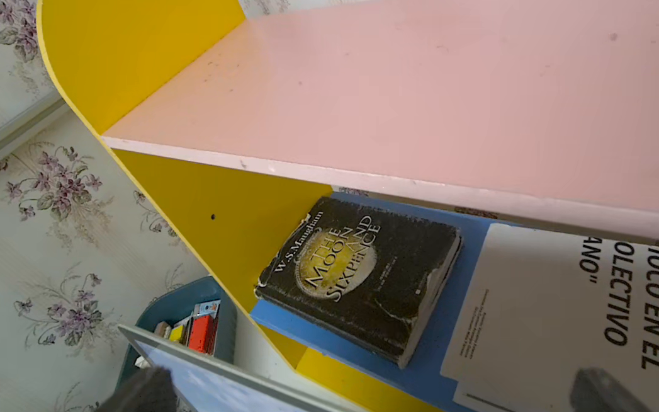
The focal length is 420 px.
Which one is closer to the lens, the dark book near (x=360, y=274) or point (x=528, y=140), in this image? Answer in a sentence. Between the dark book near (x=360, y=274) and point (x=528, y=140), the one more in the foreground is point (x=528, y=140).
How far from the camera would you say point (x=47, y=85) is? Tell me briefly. Point (x=47, y=85) lies at roughly 661 millimetres from the camera.
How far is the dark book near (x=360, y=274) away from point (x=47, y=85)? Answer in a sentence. In the real scene, the dark book near (x=360, y=274) and point (x=47, y=85) are separated by 548 millimetres, point to point.
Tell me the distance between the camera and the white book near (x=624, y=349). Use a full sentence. The camera's distance to the white book near (x=624, y=349) comes out to 311 millimetres.
